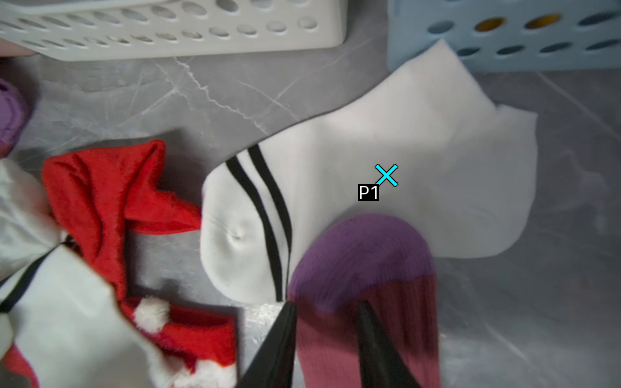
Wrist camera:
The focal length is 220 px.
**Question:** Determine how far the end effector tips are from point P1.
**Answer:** 6.8 centimeters

